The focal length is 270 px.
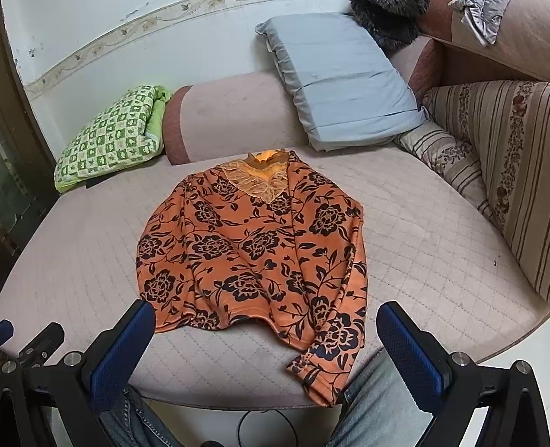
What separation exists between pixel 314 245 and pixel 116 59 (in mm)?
1127

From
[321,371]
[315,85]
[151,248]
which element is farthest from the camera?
[315,85]

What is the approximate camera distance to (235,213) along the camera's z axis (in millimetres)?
583

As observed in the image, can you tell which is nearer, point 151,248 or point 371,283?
point 371,283

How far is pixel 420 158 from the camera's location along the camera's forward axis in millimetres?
647

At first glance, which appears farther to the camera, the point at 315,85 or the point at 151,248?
the point at 315,85

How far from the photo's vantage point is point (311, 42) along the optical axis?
0.69m

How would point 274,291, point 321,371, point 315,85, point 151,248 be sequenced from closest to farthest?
point 321,371
point 274,291
point 151,248
point 315,85

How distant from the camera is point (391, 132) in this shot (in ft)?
2.21

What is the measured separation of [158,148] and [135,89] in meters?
0.34

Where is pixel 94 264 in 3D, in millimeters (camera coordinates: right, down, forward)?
(-431, 100, 521)

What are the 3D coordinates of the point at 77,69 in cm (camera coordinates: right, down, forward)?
(-91.5, -72.6, 81.4)

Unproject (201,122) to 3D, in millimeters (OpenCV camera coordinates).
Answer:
(-241, -333, 801)

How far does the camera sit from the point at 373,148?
722 millimetres

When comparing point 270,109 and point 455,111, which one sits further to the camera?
point 270,109

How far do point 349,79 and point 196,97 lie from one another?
0.52 meters

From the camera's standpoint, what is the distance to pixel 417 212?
0.50 meters

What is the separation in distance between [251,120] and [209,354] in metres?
0.69

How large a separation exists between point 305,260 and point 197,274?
0.18 meters

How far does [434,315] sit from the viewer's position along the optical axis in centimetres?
33.2

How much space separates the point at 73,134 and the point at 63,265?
0.91 meters

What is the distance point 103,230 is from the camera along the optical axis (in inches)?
24.13

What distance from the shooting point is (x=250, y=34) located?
83.0cm
